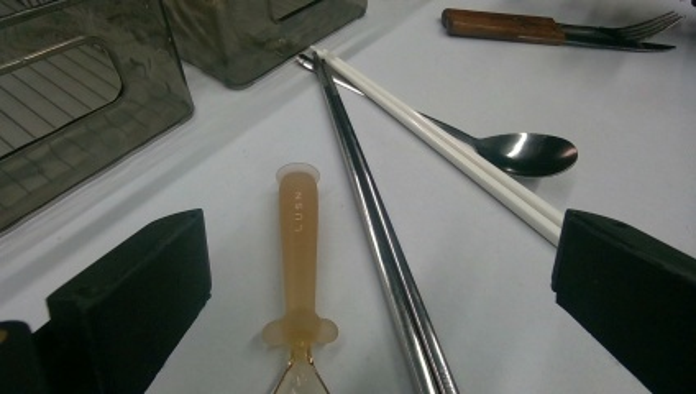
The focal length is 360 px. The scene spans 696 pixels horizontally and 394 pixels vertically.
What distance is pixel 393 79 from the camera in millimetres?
250

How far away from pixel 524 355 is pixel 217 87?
223 mm

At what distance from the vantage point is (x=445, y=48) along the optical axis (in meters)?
0.282

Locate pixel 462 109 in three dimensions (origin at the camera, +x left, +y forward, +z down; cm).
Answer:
(-7.6, 23.7, -5.8)

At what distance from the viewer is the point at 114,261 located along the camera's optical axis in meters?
0.064

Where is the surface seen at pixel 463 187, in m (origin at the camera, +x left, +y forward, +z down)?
(-0.064, 0.196, -0.005)

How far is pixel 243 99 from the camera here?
225mm

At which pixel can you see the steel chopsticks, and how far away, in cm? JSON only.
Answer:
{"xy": [386, 253], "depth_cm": 16.6}

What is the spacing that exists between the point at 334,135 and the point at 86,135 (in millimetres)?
123

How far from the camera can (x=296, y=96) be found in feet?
0.756

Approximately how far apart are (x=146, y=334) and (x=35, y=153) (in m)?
0.135

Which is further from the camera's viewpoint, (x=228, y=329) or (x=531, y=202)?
(x=531, y=202)

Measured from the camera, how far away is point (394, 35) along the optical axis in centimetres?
28.7

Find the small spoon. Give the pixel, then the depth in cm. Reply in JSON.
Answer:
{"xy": [297, 247], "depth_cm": 14.9}

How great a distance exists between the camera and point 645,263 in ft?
0.211

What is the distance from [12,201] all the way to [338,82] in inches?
7.21

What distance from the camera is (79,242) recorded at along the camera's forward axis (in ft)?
0.516

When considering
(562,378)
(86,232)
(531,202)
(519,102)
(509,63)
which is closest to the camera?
(562,378)

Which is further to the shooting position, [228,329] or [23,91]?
[23,91]
